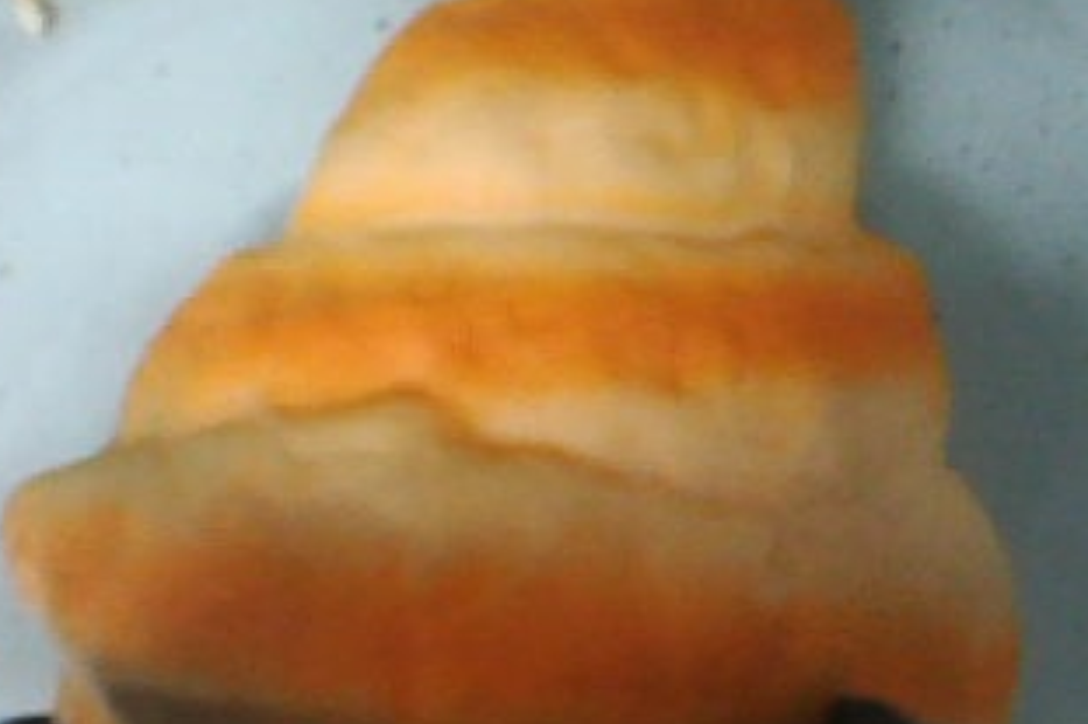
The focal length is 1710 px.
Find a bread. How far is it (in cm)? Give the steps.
Location: (509, 505)
Endpoints: (69, 679), (941, 461)
Apparent span = √((941 − 69)² + (679 − 461)²) = 899 px
Actual span ≈ 6.9 cm
Depth = focal length × actual span ÷ apparent span = 1710 × 6.9 ÷ 899 = 13.1 cm
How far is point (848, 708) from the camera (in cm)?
11.6
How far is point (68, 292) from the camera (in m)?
0.16
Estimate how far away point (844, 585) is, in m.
0.13
